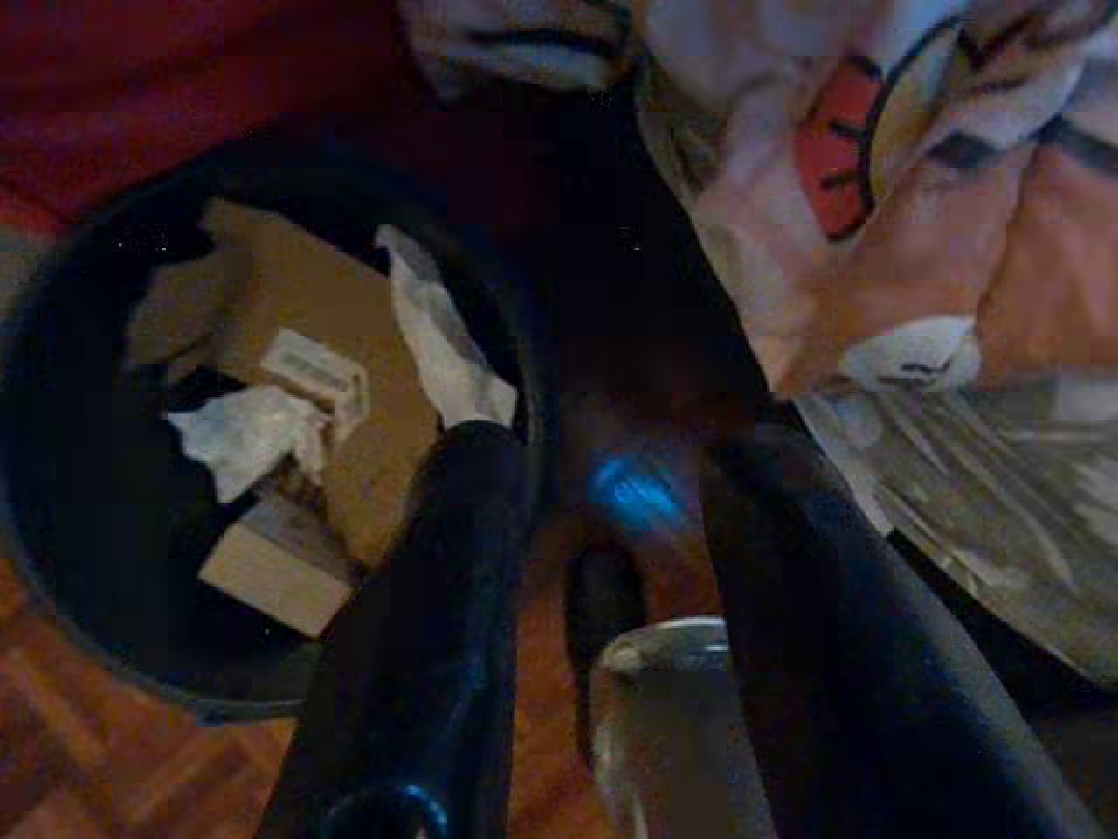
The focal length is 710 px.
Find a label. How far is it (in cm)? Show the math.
Location: (297, 359)
Edges: (278, 333), (364, 419)
Size in the image = sqrt((364 - 278)^2 + (419 - 333)^2) = 122 px
Real size: about 6.9 cm
Depth = focal length * real size / size in the image = 710 * 6.9 / 122 = 40.2 cm
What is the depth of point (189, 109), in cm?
31.2
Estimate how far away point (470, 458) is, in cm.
8.8
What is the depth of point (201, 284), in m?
0.37
